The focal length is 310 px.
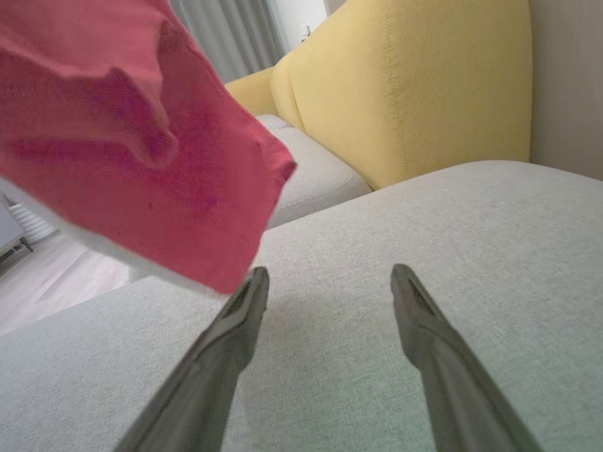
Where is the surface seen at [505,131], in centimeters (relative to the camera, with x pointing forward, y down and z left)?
(59.0, -18.7, -40.2)

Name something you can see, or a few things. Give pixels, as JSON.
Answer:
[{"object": "garment", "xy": [111, 139]}]

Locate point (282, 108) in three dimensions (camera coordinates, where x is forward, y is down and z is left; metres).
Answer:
(2.098, -0.764, 0.115)

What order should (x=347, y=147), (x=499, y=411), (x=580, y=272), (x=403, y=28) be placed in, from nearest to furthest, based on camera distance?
(x=499, y=411) → (x=580, y=272) → (x=403, y=28) → (x=347, y=147)

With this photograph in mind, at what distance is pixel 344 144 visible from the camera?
88.9cm

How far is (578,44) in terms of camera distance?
0.475 m

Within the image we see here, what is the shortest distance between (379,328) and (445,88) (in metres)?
0.493

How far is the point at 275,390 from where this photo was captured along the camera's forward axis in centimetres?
20.4

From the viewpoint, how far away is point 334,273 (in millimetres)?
295

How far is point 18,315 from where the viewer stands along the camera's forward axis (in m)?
1.544

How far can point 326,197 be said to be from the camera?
26.11 inches

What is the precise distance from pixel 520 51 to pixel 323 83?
0.516 m

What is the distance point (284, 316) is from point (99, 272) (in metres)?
1.759

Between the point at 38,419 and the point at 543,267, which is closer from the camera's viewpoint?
the point at 543,267

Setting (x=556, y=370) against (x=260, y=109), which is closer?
(x=556, y=370)

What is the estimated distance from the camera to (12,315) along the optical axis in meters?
1.556

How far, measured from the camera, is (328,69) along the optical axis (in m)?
0.830

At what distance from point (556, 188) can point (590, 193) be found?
0.033 m
